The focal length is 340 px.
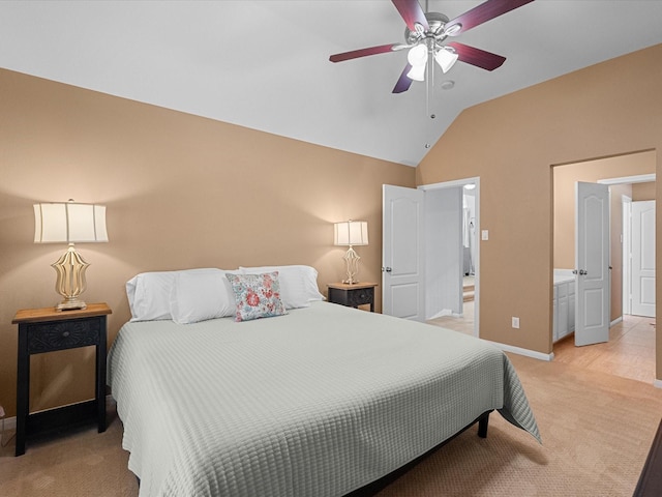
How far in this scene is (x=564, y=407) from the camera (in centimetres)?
259

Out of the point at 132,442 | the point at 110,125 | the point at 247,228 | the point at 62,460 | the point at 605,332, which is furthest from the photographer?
the point at 605,332

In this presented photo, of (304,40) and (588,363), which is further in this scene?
(588,363)

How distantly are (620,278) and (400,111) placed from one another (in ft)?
14.6

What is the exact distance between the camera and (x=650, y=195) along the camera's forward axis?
550 centimetres

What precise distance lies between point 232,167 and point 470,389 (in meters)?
2.74

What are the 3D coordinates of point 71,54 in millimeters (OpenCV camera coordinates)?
(-1809, -1354, 2350)

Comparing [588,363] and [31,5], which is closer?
[31,5]

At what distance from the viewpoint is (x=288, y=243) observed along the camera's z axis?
3.69 m

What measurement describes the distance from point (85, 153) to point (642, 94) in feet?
15.5

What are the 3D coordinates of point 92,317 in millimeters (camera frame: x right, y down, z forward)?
(-1568, 452, 2213)

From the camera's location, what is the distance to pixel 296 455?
113 cm

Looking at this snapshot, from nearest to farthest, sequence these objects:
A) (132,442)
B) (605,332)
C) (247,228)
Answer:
(132,442) → (247,228) → (605,332)

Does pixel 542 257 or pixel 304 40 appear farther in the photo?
pixel 542 257

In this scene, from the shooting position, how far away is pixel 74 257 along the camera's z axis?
2.37 metres

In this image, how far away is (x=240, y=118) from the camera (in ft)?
10.7

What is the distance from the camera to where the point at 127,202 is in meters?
2.72

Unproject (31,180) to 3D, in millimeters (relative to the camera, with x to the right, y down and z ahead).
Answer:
(-2101, -475, 2361)

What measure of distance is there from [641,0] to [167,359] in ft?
13.2

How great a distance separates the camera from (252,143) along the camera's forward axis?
3.41 meters

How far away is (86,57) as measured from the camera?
240 cm

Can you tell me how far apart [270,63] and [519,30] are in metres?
2.15

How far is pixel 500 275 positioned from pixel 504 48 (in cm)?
239
